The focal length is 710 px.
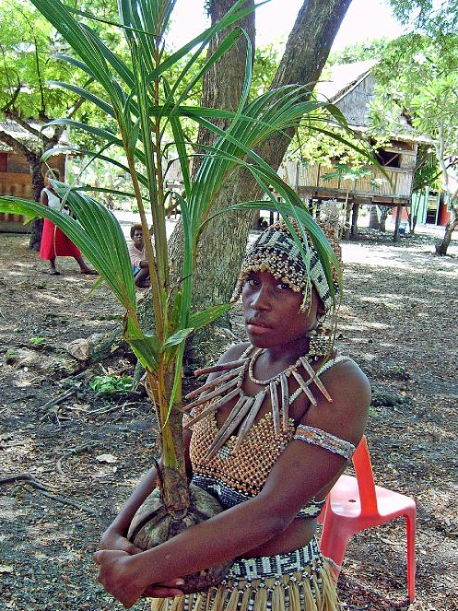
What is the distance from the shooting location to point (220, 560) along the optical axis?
4.99 feet

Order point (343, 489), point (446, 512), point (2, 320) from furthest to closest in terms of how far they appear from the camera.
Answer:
point (2, 320) → point (446, 512) → point (343, 489)

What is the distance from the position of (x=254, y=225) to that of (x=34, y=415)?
60.2 ft

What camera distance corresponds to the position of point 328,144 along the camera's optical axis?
14.7 meters

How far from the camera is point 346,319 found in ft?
31.9

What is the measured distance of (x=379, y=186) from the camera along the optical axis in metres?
23.9

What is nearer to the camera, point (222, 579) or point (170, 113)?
point (170, 113)

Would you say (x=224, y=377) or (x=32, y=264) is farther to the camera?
(x=32, y=264)

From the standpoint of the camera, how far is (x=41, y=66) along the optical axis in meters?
12.4

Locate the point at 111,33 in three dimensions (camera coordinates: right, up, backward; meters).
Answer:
(-1.67, 3.84, -10.07)

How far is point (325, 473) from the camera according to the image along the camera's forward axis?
1615 millimetres

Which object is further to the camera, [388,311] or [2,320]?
[388,311]

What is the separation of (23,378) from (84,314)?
263cm

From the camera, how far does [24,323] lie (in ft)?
26.1

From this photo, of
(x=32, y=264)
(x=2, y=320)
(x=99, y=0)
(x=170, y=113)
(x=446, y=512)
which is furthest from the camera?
(x=32, y=264)

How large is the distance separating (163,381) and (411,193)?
83.4 ft

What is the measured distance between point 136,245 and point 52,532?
493 cm

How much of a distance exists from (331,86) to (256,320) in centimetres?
2209

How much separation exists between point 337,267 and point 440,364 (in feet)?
21.0

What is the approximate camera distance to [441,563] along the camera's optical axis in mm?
3591

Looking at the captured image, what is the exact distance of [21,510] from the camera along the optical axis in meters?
3.87

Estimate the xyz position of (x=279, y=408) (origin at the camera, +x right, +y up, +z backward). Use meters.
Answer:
(0.12, -0.24, -1.69)

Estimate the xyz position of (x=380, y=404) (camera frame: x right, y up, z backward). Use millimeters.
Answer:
(1256, -821, -5973)
